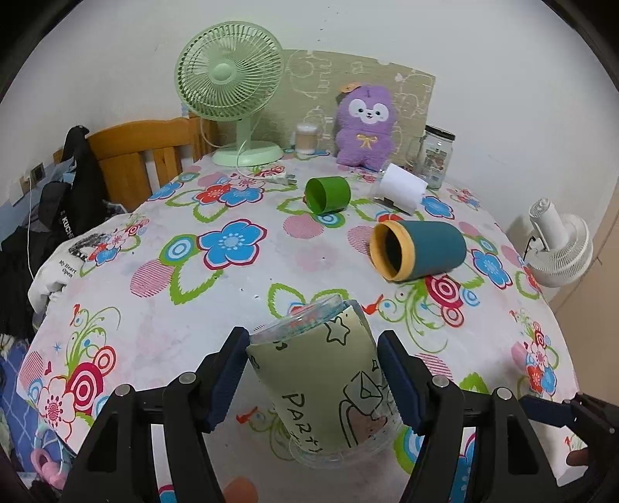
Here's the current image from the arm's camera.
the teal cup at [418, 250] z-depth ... 21.2 cm.
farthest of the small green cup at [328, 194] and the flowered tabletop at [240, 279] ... The small green cup.
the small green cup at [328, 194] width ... 7.0 cm.
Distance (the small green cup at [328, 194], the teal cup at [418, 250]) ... 14.4 cm.
